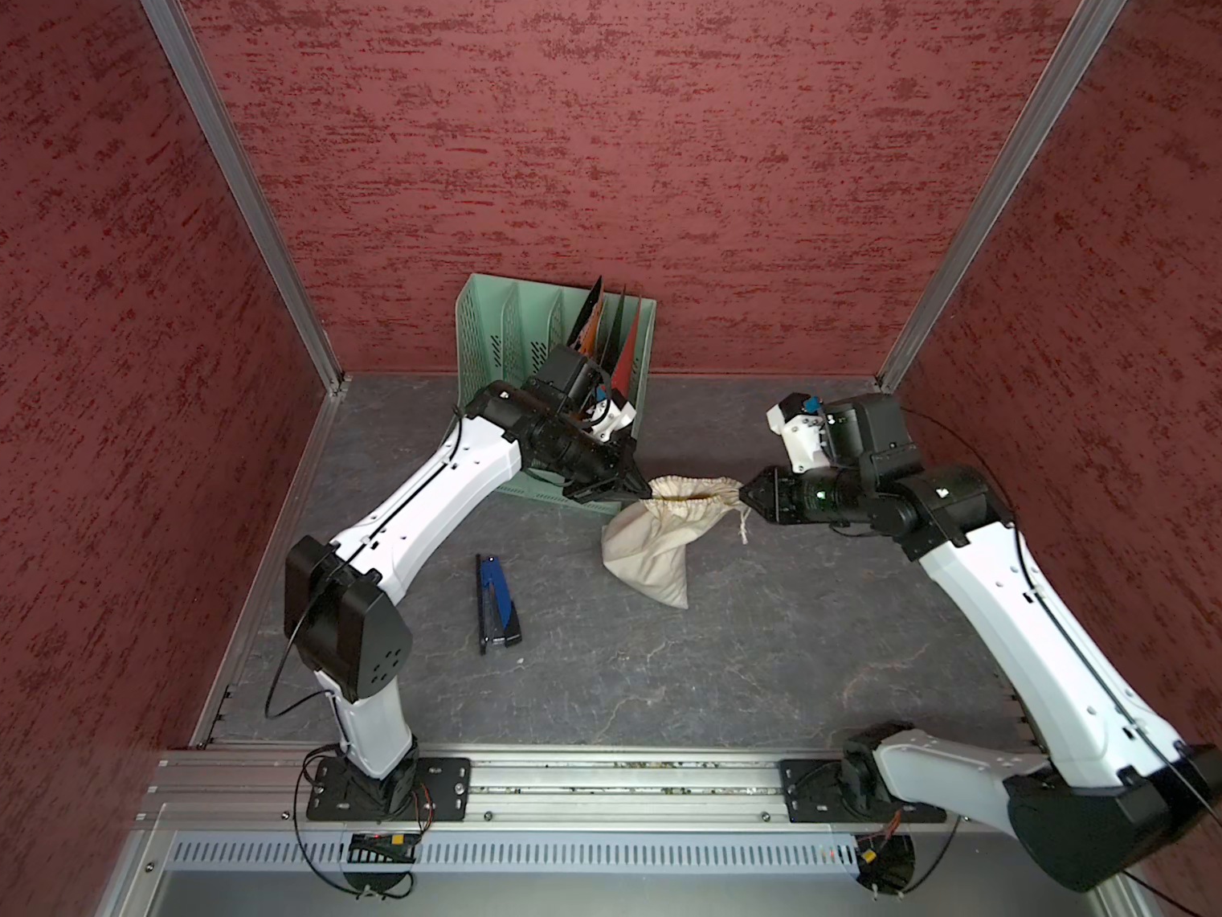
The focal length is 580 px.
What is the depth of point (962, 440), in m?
1.038
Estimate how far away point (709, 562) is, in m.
0.970
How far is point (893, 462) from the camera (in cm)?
53.6
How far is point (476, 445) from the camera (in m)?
0.541
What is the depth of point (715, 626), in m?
0.902
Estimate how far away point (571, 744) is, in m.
0.796
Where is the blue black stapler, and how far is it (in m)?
(497, 617), 0.883 m
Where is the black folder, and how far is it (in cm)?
(572, 342), 84.9 cm
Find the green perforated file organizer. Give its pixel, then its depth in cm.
(491, 336), 110.7 cm
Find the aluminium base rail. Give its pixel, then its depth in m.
(671, 791), 0.768 m
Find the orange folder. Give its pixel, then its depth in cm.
(588, 338), 85.0 cm
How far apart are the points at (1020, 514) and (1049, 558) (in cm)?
8.1
